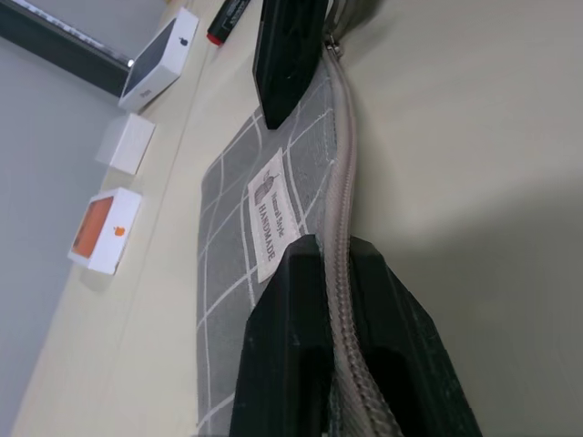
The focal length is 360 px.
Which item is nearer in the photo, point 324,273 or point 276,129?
point 324,273

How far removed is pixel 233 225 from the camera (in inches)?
6.27

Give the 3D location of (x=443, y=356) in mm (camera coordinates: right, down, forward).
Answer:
(25, 23, 60)

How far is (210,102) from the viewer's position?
33.2cm

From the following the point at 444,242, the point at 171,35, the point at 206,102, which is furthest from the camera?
the point at 171,35

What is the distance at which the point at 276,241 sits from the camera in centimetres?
12.5

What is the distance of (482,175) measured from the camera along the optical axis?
0.347ft

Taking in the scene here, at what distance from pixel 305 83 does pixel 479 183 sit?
0.080 m

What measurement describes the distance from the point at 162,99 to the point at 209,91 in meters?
0.168

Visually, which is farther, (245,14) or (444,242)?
(245,14)

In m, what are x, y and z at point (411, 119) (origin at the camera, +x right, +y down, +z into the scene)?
(0.042, -0.036, 0.128)

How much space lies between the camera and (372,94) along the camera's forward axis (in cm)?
14.5

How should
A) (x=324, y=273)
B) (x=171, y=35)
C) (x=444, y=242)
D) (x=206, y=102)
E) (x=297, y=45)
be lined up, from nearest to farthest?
(x=324, y=273) < (x=444, y=242) < (x=297, y=45) < (x=206, y=102) < (x=171, y=35)

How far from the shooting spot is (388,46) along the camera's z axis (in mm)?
151

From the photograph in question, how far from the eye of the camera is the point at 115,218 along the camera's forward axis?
376 millimetres

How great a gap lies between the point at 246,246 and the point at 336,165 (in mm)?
54

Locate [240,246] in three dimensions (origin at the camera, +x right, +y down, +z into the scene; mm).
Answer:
(-21, 11, 146)

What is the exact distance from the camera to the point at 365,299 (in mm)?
65

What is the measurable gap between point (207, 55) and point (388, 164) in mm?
335

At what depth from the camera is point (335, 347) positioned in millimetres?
63

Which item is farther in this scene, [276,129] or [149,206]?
[149,206]

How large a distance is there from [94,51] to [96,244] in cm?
63.9
